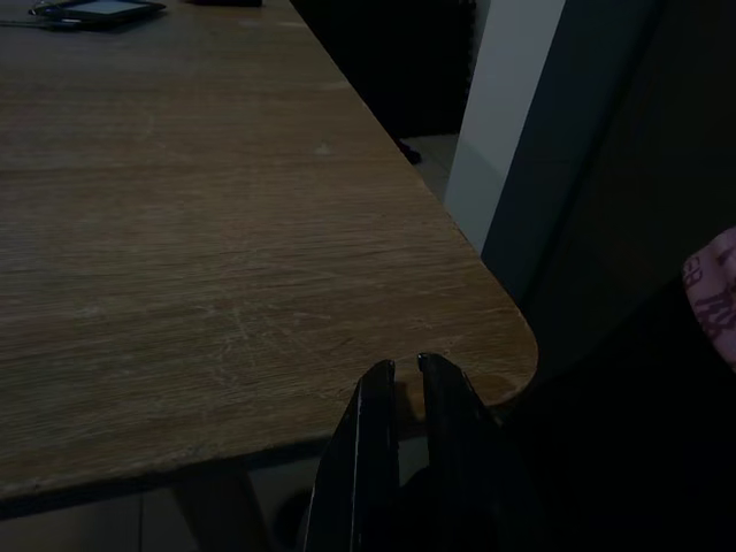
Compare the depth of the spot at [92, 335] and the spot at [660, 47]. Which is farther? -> The spot at [660, 47], I'd say.
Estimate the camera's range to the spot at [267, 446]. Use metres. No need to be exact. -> 0.10 meters, roughly.
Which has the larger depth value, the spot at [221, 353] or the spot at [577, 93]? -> The spot at [577, 93].
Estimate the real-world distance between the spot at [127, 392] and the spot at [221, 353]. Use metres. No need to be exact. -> It comes to 0.02 meters.
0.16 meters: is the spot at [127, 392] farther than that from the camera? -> Nope.
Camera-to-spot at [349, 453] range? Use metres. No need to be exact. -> I'd say 0.08 meters.
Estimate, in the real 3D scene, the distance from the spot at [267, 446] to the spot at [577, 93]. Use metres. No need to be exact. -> That's roughly 0.60 meters.
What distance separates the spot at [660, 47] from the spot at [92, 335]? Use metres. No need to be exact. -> Close to 0.64 meters.
